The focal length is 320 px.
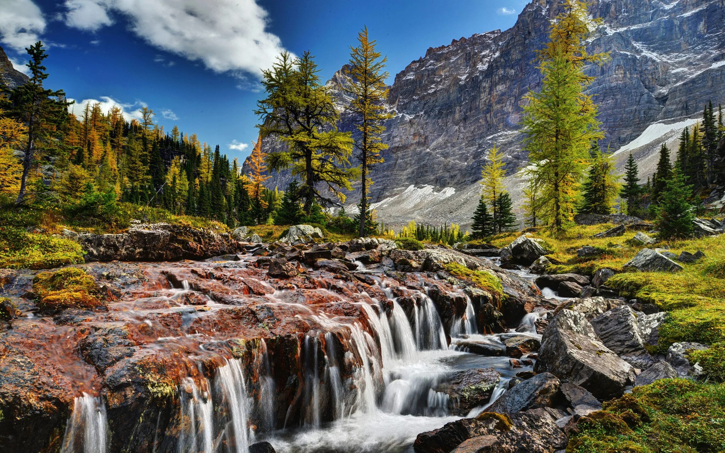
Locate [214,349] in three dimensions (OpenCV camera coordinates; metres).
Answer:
(-2.60, 2.16, 5.55)

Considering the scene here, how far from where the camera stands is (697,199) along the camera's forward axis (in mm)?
30219

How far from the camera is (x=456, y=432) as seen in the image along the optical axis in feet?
15.7

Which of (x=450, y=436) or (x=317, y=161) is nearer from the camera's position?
(x=450, y=436)

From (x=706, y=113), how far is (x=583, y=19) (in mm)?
55901

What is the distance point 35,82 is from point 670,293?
3112cm

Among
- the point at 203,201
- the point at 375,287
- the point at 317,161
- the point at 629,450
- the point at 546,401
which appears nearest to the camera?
the point at 629,450

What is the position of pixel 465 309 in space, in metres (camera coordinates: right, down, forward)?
(3.66, 2.96, 11.20)

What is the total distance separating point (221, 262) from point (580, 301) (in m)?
12.6

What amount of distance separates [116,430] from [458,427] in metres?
4.72

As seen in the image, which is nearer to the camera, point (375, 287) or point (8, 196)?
point (375, 287)

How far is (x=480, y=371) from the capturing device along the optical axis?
7445mm

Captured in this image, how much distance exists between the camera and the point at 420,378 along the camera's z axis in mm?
7691

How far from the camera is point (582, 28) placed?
97.9 ft

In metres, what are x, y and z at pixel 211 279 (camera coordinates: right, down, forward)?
(-4.41, 1.54, 9.24)

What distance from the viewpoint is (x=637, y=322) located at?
7797 mm

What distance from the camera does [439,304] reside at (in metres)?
10.7

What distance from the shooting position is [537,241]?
2342 centimetres

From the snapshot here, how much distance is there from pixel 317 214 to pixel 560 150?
20053 millimetres

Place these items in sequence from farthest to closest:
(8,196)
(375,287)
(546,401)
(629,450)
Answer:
1. (8,196)
2. (375,287)
3. (546,401)
4. (629,450)

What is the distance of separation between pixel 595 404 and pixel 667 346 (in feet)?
9.34

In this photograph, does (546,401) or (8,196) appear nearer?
(546,401)

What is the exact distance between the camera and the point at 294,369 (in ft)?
20.3
